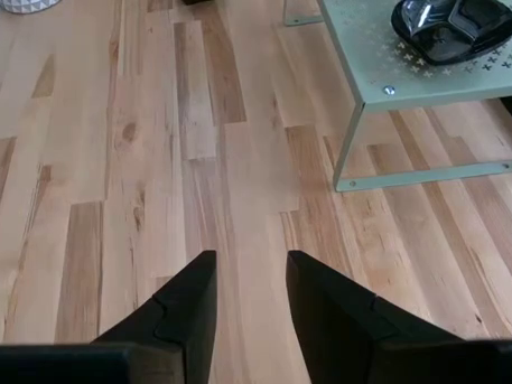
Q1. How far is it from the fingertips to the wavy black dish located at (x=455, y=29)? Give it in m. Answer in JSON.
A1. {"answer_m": 0.295}

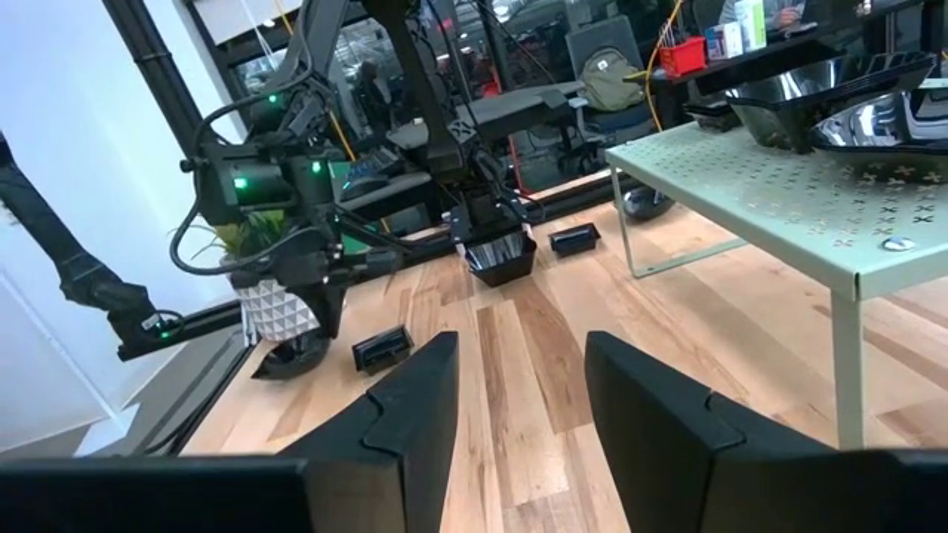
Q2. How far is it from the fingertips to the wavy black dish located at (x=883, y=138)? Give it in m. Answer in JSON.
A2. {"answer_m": 0.222}

